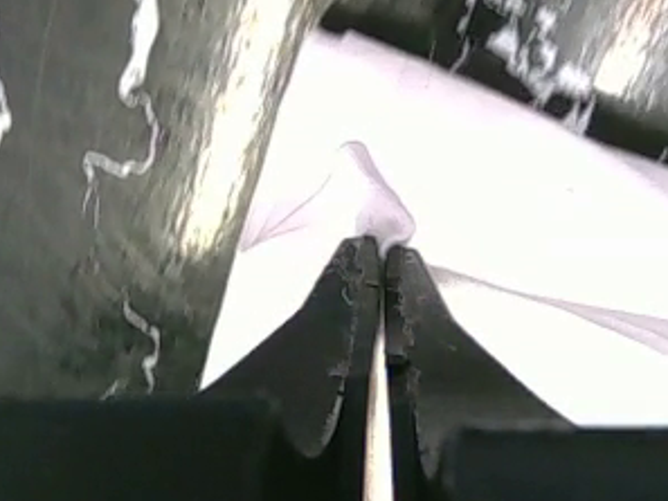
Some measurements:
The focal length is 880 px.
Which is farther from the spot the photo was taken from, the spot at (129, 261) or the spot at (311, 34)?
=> spot at (129, 261)
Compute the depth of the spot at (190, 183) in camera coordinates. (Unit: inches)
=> 8.7
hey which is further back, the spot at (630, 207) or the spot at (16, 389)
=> spot at (16, 389)
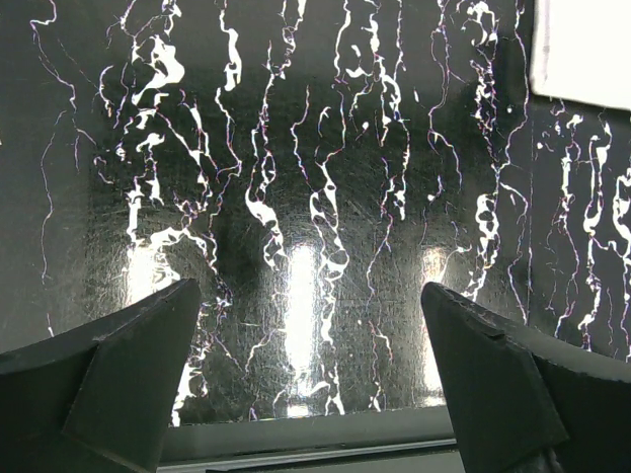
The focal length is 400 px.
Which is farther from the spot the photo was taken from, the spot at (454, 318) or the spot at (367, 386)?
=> spot at (367, 386)
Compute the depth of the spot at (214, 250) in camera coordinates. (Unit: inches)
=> 12.7
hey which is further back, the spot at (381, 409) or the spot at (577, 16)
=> spot at (577, 16)
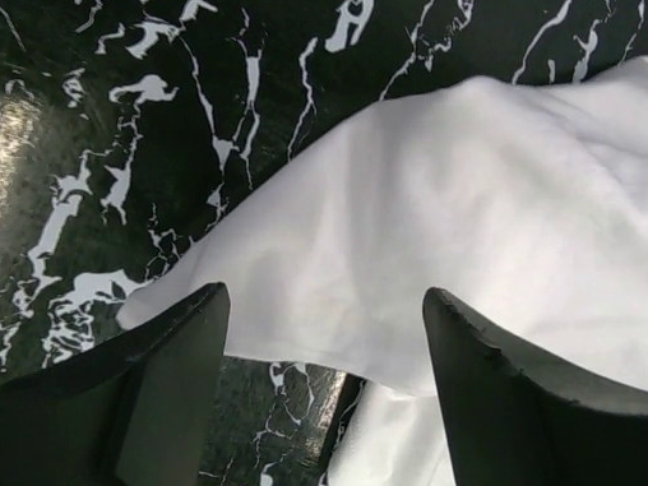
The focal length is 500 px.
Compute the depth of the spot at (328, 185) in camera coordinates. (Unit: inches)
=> 7.9
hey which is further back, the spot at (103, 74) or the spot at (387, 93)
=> spot at (387, 93)
